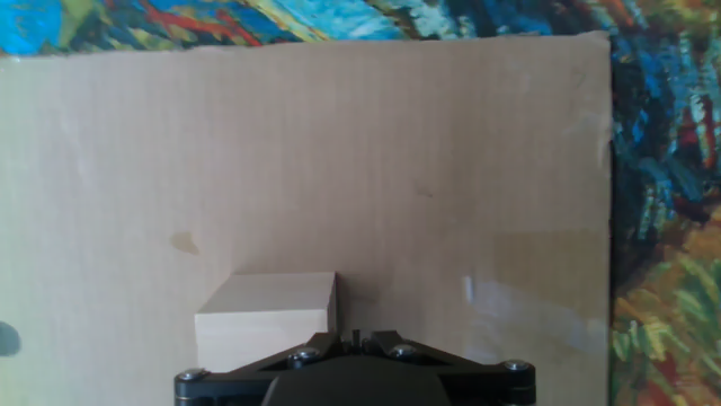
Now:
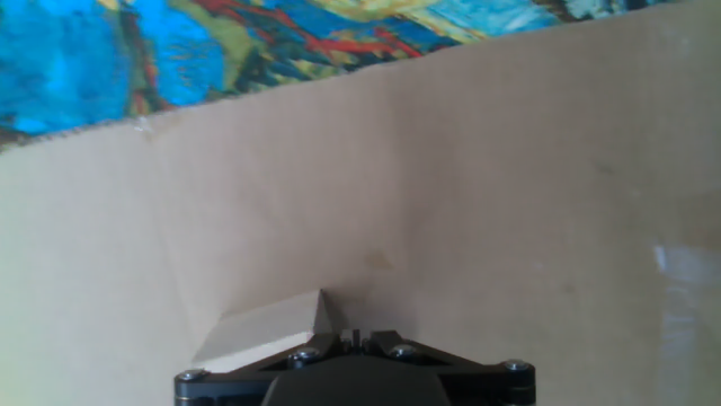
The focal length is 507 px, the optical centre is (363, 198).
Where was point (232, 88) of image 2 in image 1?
[66, 45]
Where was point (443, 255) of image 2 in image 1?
[254, 248]
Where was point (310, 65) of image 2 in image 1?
[147, 36]
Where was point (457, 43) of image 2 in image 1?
[299, 40]
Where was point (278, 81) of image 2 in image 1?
[113, 46]
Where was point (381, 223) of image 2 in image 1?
[196, 206]
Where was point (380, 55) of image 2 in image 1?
[219, 38]
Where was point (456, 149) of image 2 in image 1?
[282, 145]
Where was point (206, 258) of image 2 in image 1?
[17, 210]
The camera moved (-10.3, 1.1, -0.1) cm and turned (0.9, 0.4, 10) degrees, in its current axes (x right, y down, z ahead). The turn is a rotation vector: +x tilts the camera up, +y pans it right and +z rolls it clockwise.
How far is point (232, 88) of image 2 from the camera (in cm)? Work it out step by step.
Same point in image 1: (66, 45)
Lens distortion: small
Without the rotation = (66, 45) rotated by (-0.9, -0.4, -10) degrees = (41, 107)
Parallax in x = 41 - 232 = -191 px
Pixels from centre = 41 - 363 = -322 px
Depth = (focal length · move right - pixels from centre · move ahead) / parallax = (507 · (-10.3) - (-322) · (-0.1)) / (-191) = (-5222.1 - 32.2) / (-191) = -5254.3 / (-191) = 27.5 cm
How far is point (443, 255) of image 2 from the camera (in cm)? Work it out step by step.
Same point in image 1: (254, 248)
Lens distortion: small
Without the rotation = (254, 248) rotated by (-0.9, -0.4, -10) degrees = (261, 275)
Parallax in x = 261 - 443 = -182 px
Pixels from centre = 261 - 363 = -102 px
Depth = (focal length · move right - pixels from centre · move ahead) / parallax = (507 · (-10.3) - (-102) · (-0.1)) / (-182) = (-5222.1 - 10.2) / (-182) = -5232.3 / (-182) = 28.7 cm
